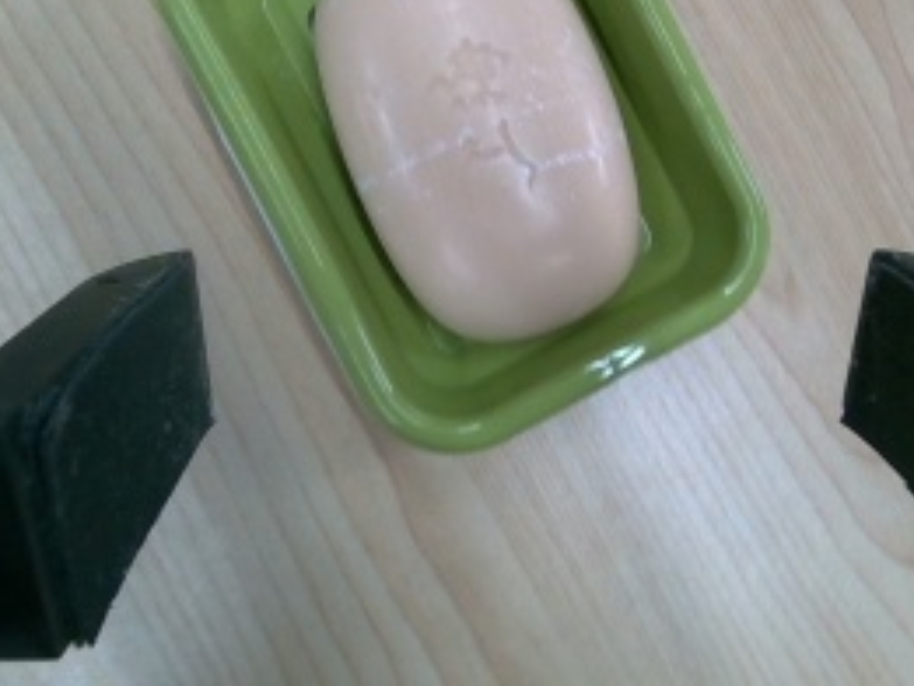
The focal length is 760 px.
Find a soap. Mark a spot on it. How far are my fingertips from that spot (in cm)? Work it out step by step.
Where the fingertips would meet: at (545, 309), depth ≈ 11.2 cm
Soap: at (478, 127), depth ≈ 14.9 cm
Ahead = object depth - fingertip depth = 14.9 - 11.2 = 3.7 cm
Right of the fingertips ≈ -1.0 cm
Down from the fingertips ≈ -3.3 cm
Total distance = √(ahead² + right² + down²) = √(3.7² + (-1.0)² + (-3.3)²) = 5.1 cm
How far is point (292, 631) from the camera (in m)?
0.18
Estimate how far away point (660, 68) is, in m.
0.16
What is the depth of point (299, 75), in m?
0.17
